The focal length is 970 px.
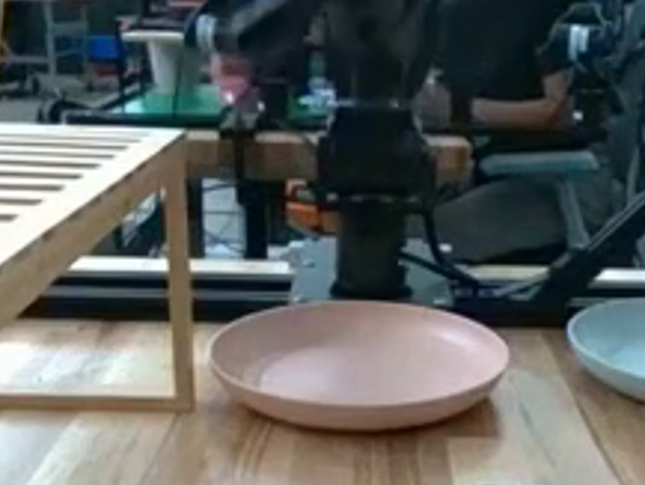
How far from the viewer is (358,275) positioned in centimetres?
75.8

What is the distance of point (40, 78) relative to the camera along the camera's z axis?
15.807 ft

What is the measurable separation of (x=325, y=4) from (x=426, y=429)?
26.2cm

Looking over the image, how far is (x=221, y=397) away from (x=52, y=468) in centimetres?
13.0

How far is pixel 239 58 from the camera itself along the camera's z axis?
579mm

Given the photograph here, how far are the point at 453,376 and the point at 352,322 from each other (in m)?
0.100

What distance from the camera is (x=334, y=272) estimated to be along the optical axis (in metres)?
0.827

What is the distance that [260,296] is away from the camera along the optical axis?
0.806m

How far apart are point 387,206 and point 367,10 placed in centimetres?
18.0

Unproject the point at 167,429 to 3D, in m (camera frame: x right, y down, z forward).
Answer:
(-0.091, 0.112, 0.579)

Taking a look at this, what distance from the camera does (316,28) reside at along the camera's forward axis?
27.12 inches

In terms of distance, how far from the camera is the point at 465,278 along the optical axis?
0.802 metres

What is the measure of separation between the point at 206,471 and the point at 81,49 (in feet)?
15.092

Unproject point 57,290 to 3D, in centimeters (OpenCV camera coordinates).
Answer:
(-21.0, 4.0, 80.2)

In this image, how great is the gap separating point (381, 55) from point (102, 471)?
0.318m

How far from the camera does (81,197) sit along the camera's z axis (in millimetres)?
382

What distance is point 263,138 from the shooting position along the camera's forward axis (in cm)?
197.1

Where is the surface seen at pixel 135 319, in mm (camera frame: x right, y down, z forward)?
(-146, 63, 778)
